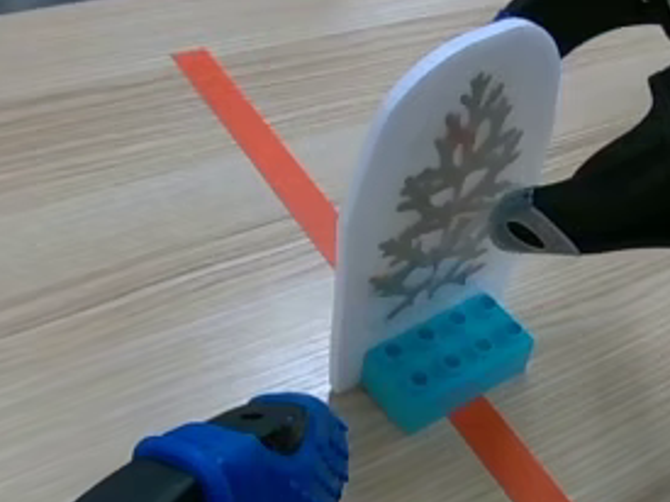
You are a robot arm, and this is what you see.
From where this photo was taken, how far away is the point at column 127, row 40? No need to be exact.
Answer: 56 centimetres
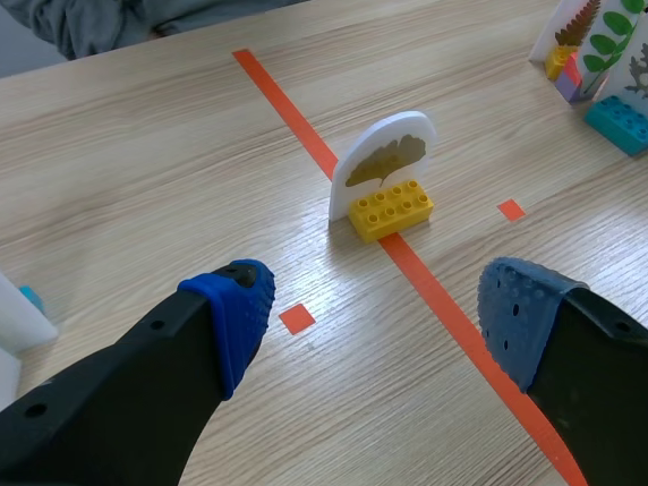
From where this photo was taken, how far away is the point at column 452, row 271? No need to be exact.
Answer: 36 centimetres
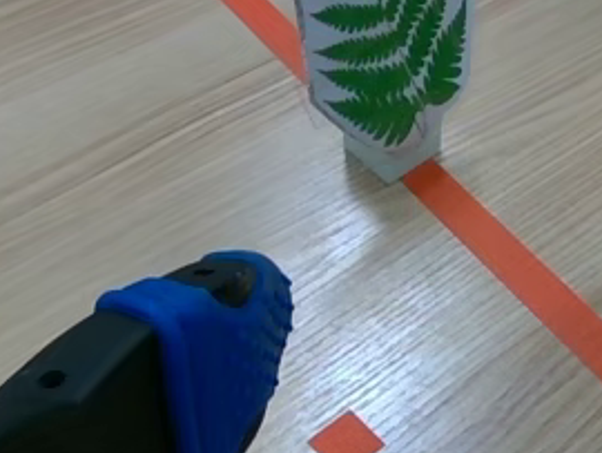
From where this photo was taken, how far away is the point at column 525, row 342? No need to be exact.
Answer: 34 centimetres
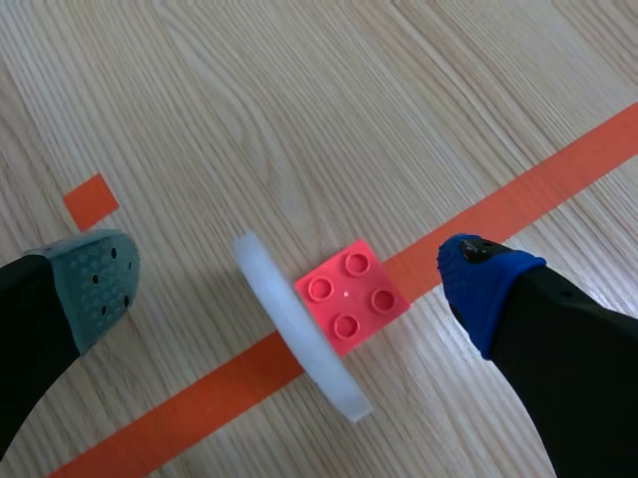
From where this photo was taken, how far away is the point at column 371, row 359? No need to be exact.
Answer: 16 centimetres
